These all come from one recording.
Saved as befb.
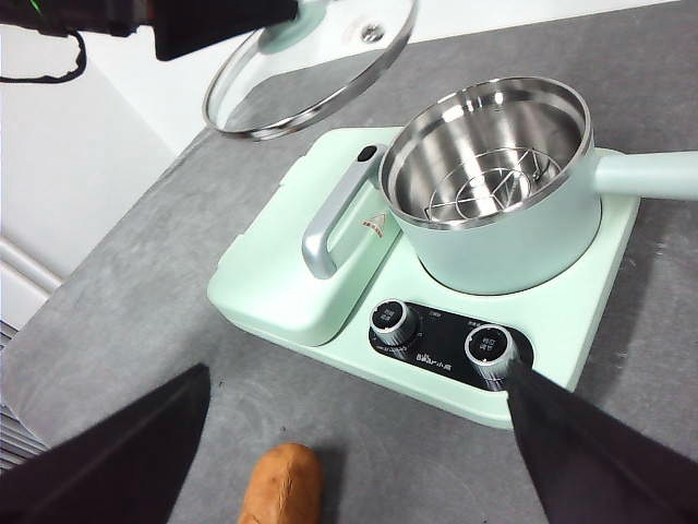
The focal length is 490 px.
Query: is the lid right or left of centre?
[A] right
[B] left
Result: B
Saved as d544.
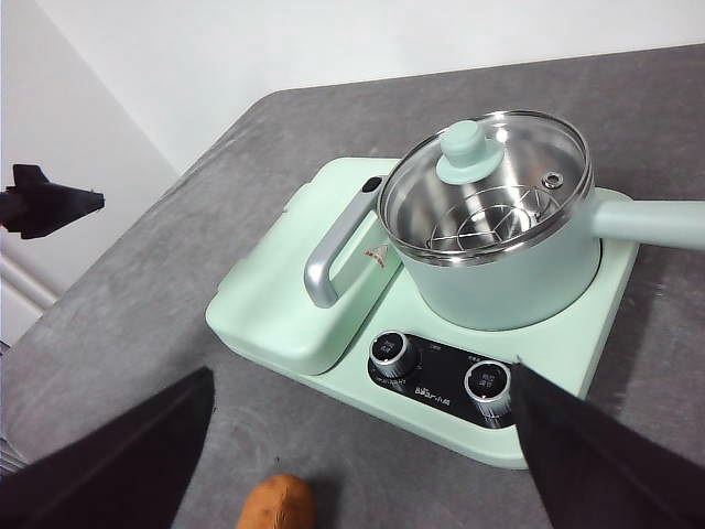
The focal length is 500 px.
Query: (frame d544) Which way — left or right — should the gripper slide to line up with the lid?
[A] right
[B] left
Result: A
